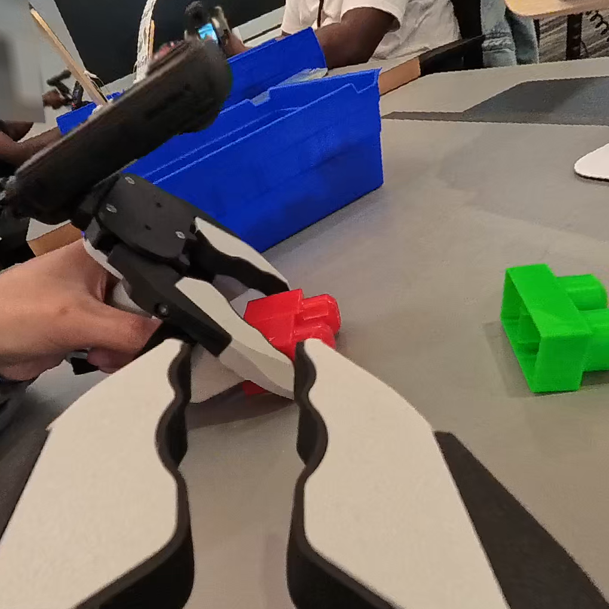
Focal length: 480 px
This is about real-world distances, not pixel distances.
Measured point to point, the point at [438, 149] and the point at [70, 257] are 437 millimeters apart.
The point at [438, 149] has a depth from the camera of 579 millimeters.
In terms of distance to the camera, between the point at [504, 332] and the point at [445, 80] the larger belongs to the point at [445, 80].
When the point at [10, 542] and the point at [487, 412] are compared by distance to the camera, the closer is the point at [10, 542].
In this image, the depth of the point at [70, 257] is roughly 264 millimeters.
Along the camera's viewing axis, the point at [211, 179] is 420 millimeters out.
